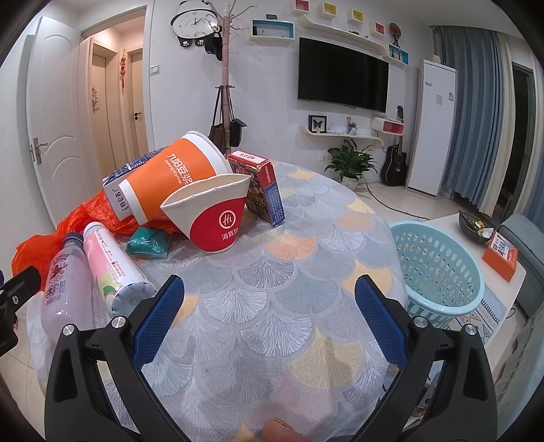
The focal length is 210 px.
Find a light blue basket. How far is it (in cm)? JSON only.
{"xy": [439, 272], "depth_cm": 38.2}
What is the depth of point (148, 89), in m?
1.25
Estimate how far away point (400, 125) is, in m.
1.88
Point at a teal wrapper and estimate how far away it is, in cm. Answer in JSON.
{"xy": [148, 241], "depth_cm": 18.0}
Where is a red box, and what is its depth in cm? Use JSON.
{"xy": [264, 185], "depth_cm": 19.4}
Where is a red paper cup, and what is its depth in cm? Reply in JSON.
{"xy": [218, 218], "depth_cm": 18.1}
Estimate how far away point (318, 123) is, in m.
1.79
